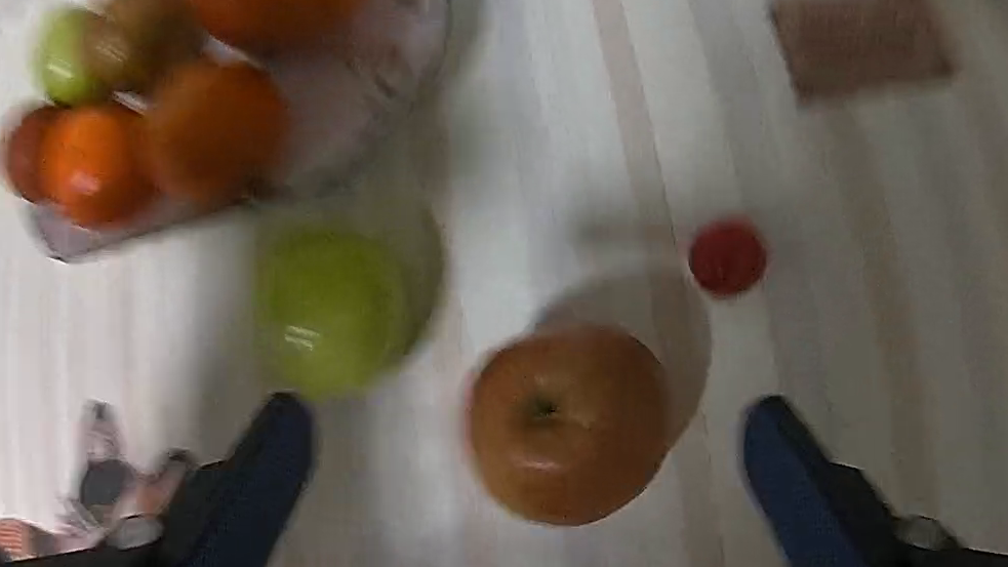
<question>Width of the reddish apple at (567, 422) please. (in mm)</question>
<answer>Approximately 60 mm.</answer>
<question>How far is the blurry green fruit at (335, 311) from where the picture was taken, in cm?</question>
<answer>Somewhere near 19.8 cm.</answer>
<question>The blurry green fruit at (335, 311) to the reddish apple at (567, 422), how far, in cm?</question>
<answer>They're about 8.5 cm apart.</answer>
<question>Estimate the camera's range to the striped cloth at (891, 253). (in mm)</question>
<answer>It's 203 mm away.</answer>
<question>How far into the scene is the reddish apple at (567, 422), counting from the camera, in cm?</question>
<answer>Roughly 16.3 cm.</answer>
